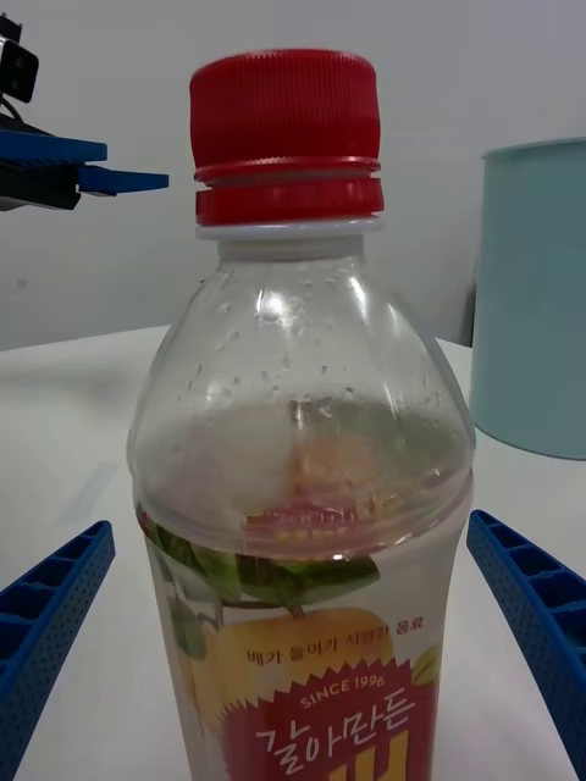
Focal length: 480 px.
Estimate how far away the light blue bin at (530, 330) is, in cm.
34.4
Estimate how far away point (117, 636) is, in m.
0.228
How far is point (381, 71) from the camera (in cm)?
140.3
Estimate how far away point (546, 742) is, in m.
0.173
